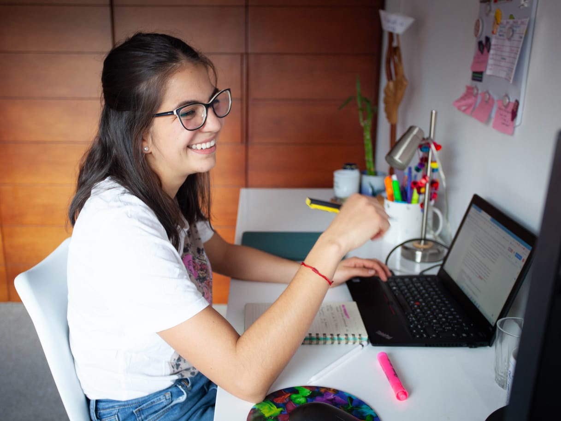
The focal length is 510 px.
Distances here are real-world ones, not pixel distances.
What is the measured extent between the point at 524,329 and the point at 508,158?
0.91m

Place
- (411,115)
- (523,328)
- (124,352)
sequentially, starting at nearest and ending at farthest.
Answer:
1. (523,328)
2. (124,352)
3. (411,115)

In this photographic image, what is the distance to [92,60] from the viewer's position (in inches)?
103

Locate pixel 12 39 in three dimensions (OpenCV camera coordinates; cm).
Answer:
(-136, -87, 258)

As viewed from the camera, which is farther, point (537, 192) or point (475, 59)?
point (475, 59)

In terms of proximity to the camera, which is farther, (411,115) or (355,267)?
(411,115)

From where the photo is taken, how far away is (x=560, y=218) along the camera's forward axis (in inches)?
14.3

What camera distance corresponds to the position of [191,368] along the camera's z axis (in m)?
1.08

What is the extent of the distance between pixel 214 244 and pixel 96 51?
1685 mm

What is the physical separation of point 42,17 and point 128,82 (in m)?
1.90

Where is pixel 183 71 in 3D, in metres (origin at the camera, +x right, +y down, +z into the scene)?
(-0.20, -0.29, 1.06)

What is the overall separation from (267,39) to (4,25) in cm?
132

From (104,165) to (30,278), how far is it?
28 centimetres

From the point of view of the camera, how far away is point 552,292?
376 mm

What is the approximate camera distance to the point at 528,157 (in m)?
1.13

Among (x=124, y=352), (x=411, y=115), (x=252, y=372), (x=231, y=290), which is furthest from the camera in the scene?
(x=411, y=115)

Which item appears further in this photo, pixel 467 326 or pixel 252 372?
pixel 467 326

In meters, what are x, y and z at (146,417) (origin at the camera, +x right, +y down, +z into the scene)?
(-0.27, 0.41, 1.01)

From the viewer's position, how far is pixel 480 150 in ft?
4.56

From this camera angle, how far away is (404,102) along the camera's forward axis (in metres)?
2.21

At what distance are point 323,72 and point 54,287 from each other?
1970 mm

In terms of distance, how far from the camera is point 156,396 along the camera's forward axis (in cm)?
103

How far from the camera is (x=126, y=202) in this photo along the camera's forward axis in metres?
0.97
